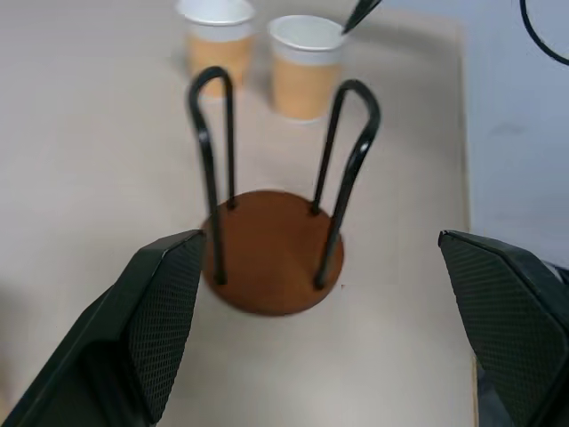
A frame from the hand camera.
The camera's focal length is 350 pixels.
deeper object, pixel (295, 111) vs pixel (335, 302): Pixel (295, 111).
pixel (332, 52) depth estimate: 313 mm.
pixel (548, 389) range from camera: 61 mm.
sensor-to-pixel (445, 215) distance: 293 mm.
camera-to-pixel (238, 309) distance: 221 mm.
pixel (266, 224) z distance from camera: 256 mm.
